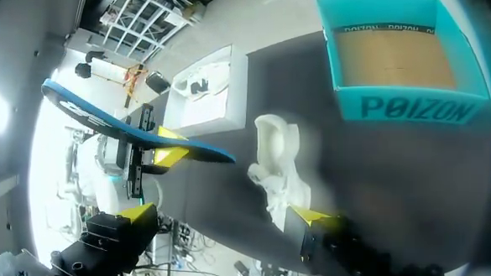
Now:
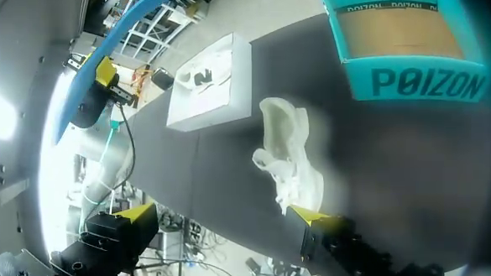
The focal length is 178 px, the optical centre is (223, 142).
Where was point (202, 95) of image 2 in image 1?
[198, 103]
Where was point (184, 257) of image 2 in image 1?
[173, 259]
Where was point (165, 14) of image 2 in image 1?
[162, 15]
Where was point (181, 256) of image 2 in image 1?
[170, 258]
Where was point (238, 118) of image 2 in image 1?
[232, 129]
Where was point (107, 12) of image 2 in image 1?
[104, 9]
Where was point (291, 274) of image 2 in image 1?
out of view
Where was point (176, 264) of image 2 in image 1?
[165, 266]
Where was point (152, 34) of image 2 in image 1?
[147, 34]
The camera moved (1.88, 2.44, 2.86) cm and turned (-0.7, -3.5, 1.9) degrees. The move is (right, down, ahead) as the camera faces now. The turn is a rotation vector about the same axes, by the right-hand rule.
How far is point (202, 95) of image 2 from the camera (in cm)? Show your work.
In image 1: (198, 103)
Lens distortion: small
With the camera's turn undone = (198, 103) rotated by (0.7, 3.5, -1.9) degrees = (208, 102)
Shift in y = 102 - 95 = 7 px, too small to triangulate
Depth by eye ~ 75.2 cm
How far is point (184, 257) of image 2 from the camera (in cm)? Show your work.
In image 1: (173, 259)
Lens distortion: too large to triangulate
Depth by eye ~ 184.6 cm
